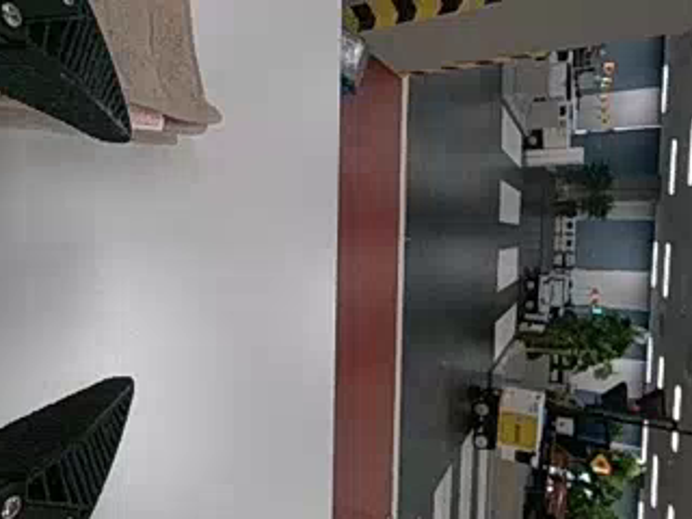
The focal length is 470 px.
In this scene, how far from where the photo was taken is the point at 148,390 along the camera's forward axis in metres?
0.29

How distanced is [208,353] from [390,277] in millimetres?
2627

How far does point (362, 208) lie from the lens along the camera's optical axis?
8.333 ft

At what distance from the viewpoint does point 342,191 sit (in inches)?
91.31

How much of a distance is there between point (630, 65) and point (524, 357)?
9.08m

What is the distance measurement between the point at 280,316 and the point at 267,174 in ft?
0.41

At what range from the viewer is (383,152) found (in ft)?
9.11

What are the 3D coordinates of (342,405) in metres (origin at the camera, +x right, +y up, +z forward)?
(-0.022, -0.759, 2.449)

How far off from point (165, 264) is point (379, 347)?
261.2 cm

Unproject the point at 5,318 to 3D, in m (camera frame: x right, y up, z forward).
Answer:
(-0.172, -0.030, 0.225)

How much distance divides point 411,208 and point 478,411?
313.9cm

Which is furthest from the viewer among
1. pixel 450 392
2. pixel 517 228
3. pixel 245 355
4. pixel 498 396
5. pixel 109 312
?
pixel 517 228

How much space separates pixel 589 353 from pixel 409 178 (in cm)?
646.6

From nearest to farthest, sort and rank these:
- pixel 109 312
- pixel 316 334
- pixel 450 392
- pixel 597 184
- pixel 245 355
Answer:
pixel 109 312 < pixel 245 355 < pixel 316 334 < pixel 450 392 < pixel 597 184

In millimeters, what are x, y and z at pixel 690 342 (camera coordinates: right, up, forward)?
(5694, -1379, 8073)

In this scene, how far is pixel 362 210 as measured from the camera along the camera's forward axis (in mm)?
2542

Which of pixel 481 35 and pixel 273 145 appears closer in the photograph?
pixel 273 145

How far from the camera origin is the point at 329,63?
46.4cm

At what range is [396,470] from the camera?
3.18 m

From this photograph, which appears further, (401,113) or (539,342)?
(539,342)

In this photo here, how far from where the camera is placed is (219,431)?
13.77 inches

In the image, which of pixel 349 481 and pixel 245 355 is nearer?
pixel 245 355

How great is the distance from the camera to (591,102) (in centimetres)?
1269.0
